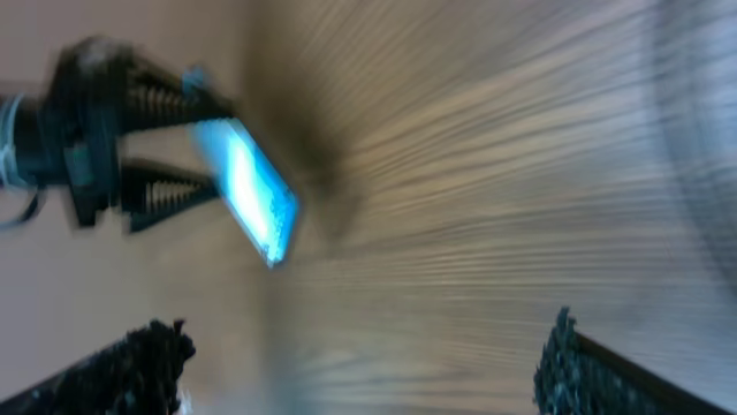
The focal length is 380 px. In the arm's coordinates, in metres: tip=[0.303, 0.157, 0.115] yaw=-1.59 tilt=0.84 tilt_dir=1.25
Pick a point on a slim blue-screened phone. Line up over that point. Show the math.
Slim blue-screened phone: pixel (259, 196)
Going straight down, the gripper lands at: (557, 243)
Offset right in the picture ≈ -0.169 m
Offset up in the picture ≈ 0.008 m
Picture right, in the arm's axes = (cos(yaw), sin(yaw)) = (cos(-1.59), sin(-1.59)) = (-0.019, -1.000)
Picture up, in the arm's axes = (-sin(yaw), cos(yaw)) = (1.000, -0.019)
Move = offset right * picture right + offset up * picture up = -0.169 * (-0.019, -1.000) + 0.008 * (1.000, -0.019) = (0.011, 0.169) m
Target = tip + move = (0.303, 0.157) + (0.011, 0.169) = (0.314, 0.326) m
Length of the move = sqrt(0.011^2 + 0.169^2) = 0.169 m
Already lined up (within 0.02 m)? 0.169 >= 0.02, so no
